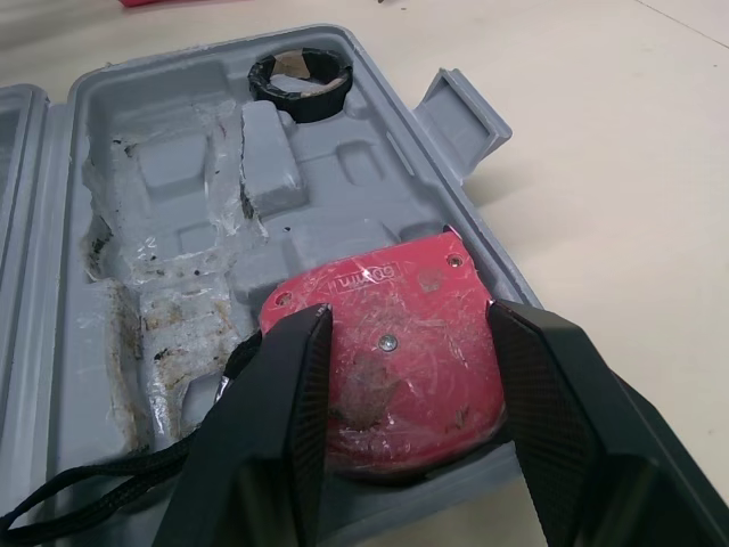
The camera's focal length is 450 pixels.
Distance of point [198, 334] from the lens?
approx. 129 millimeters
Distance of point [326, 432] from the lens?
approx. 95 millimeters
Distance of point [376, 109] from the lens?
approx. 180 millimeters
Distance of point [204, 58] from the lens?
approx. 204 millimeters
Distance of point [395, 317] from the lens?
approx. 110 millimeters
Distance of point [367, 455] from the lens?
approx. 94 millimeters
